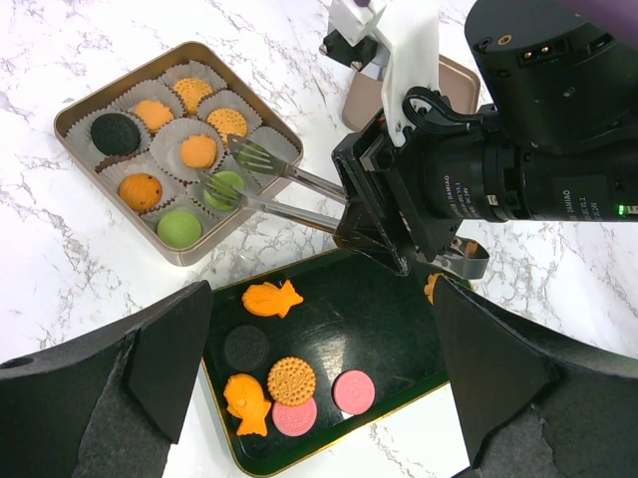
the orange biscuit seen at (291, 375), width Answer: about 4.7 centimetres
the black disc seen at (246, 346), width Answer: about 4.5 centimetres
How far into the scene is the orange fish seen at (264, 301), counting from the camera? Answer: about 40.0 centimetres
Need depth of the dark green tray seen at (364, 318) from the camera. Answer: about 44.1 centimetres
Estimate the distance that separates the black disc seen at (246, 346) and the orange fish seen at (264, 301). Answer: about 4.7 centimetres
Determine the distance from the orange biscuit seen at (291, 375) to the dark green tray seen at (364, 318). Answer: about 10.5 centimetres
